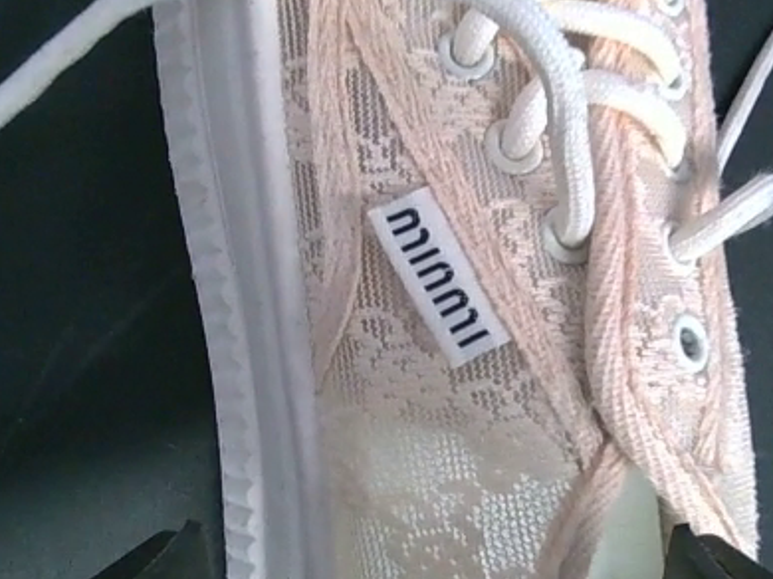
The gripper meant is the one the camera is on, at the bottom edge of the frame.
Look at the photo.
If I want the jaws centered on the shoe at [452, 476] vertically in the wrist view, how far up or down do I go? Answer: up 0.004 m
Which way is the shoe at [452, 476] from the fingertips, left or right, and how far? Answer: right 0.002 m
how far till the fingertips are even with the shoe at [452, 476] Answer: 0.015 m
